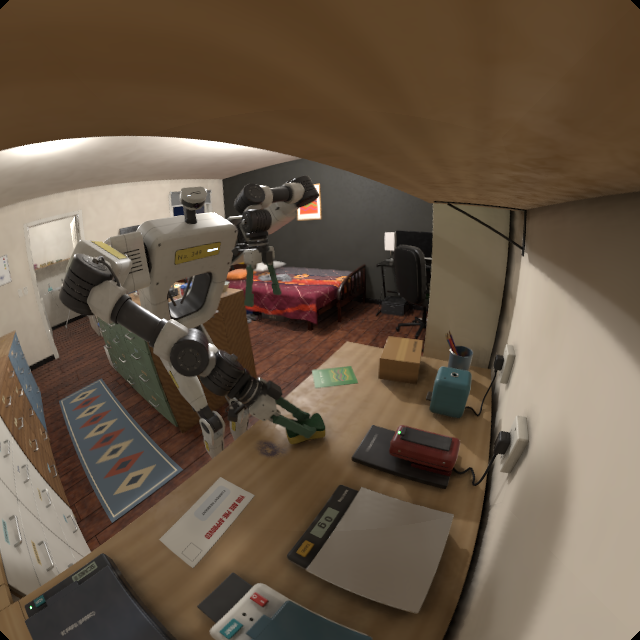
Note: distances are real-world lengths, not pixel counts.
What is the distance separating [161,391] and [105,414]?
0.98m

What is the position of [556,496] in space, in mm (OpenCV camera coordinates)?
(256, 191, 164)

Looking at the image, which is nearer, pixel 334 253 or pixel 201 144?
pixel 201 144

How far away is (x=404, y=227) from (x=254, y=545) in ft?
12.72

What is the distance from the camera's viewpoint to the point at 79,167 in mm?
1844

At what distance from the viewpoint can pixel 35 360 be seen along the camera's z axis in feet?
7.78

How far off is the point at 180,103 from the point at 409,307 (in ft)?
13.49

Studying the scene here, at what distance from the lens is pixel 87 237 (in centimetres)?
293.4

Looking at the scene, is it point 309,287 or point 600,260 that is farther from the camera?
point 309,287

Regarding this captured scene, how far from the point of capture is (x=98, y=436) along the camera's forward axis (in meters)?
1.52

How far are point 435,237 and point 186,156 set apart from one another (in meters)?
3.51

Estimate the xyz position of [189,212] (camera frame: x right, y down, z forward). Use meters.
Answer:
(-0.481, -0.396, 0.857)

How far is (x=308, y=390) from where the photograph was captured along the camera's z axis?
0.82m

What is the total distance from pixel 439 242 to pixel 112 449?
241.2 centimetres

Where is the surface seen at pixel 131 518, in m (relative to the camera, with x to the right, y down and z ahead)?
(-1.075, 1.132, 0.964)

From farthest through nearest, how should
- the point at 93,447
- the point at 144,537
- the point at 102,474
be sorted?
the point at 93,447 > the point at 102,474 > the point at 144,537

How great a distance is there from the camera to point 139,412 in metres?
1.87

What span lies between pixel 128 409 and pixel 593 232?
9.182 feet

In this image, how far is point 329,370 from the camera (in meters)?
0.92

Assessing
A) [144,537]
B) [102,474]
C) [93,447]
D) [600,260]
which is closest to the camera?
[600,260]

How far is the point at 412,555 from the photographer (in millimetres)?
296

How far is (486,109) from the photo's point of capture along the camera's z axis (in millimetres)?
76

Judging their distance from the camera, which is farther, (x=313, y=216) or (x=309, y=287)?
(x=313, y=216)
